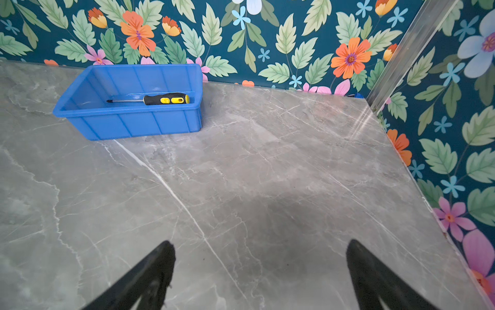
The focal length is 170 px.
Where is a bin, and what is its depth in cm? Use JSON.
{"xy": [128, 124], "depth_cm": 27.8}
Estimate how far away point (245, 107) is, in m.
0.379
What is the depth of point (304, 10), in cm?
34.3
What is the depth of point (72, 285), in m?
0.176
